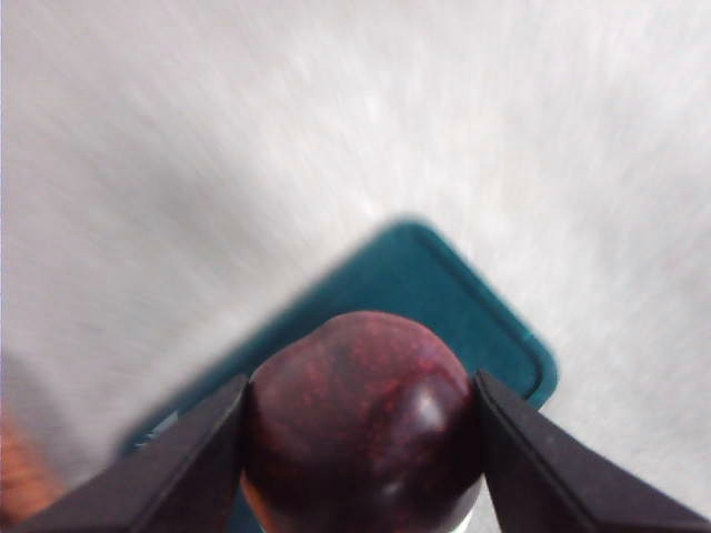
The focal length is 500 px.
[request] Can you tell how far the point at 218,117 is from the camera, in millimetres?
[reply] Roughly 399 mm from the viewpoint.
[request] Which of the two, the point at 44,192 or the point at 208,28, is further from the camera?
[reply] The point at 208,28 is the farther one.
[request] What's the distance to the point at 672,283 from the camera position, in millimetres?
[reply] 395 mm, roughly.
